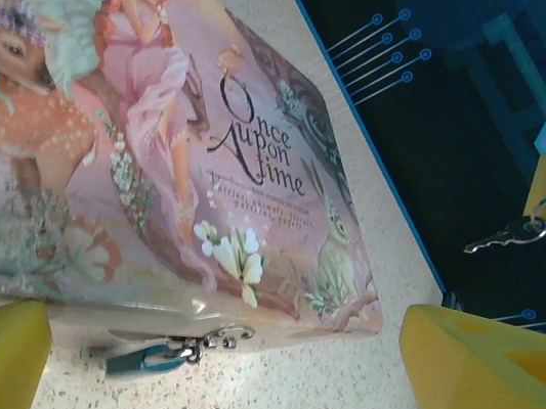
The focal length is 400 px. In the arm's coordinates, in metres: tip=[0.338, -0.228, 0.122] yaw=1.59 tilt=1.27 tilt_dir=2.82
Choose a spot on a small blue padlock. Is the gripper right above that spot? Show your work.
Small blue padlock: pixel (145, 357)
Where the gripper would land: (151, 344)
Gap right in the image ≈ 0.030 m
Gap up in the image ≈ 0.008 m, ignoring height (the point only appears below the landing spot because of the viewpoint)
Image right, in the arm's axes = (cos(yaw), sin(yaw)) = (cos(1.59), sin(1.59)) = (-0.019, 1.000)
Image up, in the arm's axes = (-sin(yaw), cos(yaw)) = (-1.000, -0.019)
Move = gap right × image right + gap up × image up = 0.030 × (-0.019, 1.000) + 0.008 × (-1.000, -0.019) = (-0.009, 0.030) m
New position = tip + move = (0.338, -0.228) + (-0.009, 0.030) = (0.329, -0.198) m
Length of the move = √((-0.009)² + 0.030²) = 0.031 m
Lined up (within 0.02 m)? 0.031 ≥ 0.02, so no
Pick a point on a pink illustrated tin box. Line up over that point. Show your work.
Pink illustrated tin box: pixel (148, 139)
Where the gripper would land: (151, 344)
Gap right in the image ≈ -0.013 m
Gap up in the image ≈ 0.065 m
Image right, in the arm's axes = (cos(yaw), sin(yaw)) = (cos(1.59), sin(1.59)) = (-0.019, 1.000)
Image up, in the arm's axes = (-sin(yaw), cos(yaw)) = (-1.000, -0.019)
Move = gap right × image right + gap up × image up = -0.013 × (-0.019, 1.000) + 0.065 × (-1.000, -0.019) = (-0.065, -0.014) m
New position = tip + move = (0.338, -0.228) + (-0.065, -0.014) = (0.273, -0.242) m
Length of the move = √((-0.065)² + (-0.014)²) = 0.066 m
Lined up before moving (within 0.02 m)? 0.066 ≥ 0.02, so no
